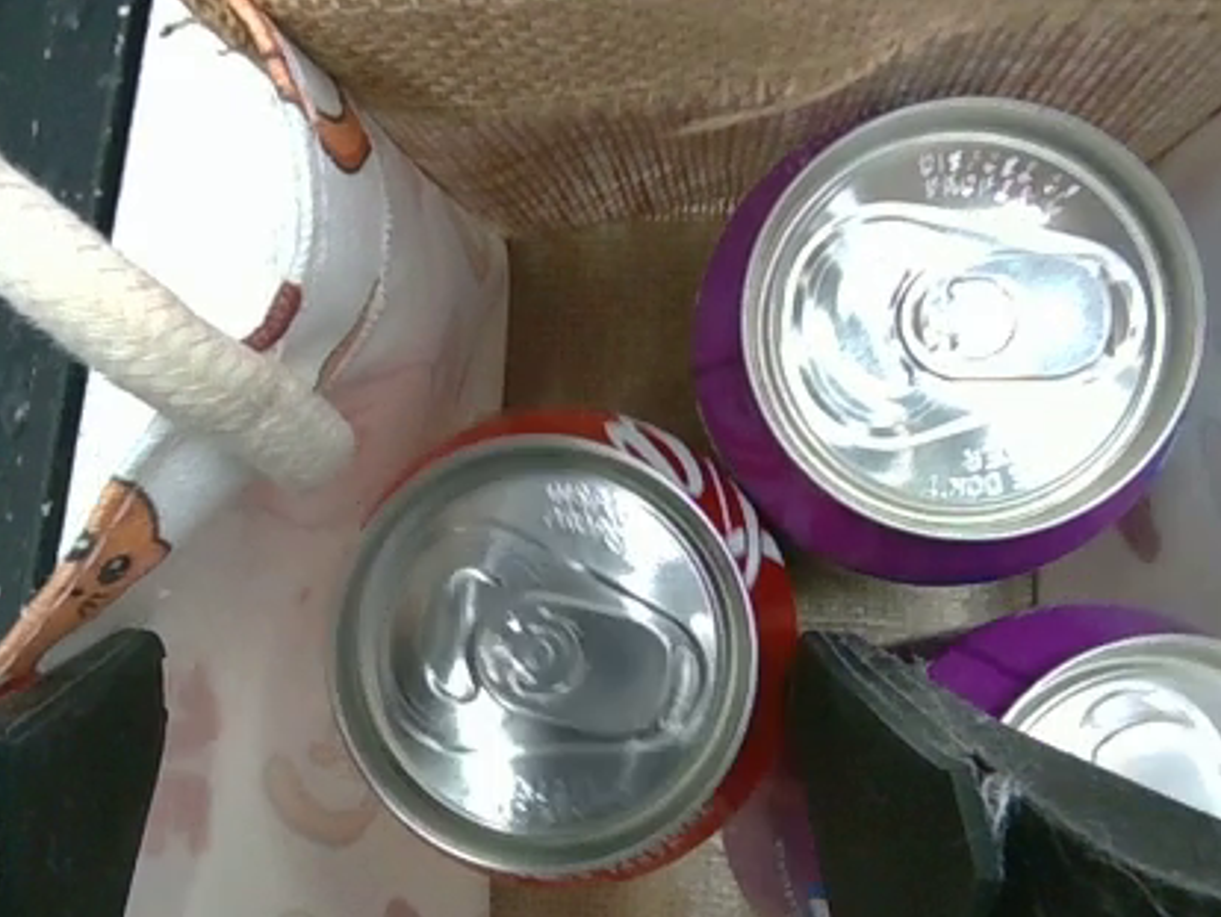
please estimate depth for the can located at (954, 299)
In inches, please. Approx. 5.6 inches
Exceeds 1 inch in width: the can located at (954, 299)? Yes
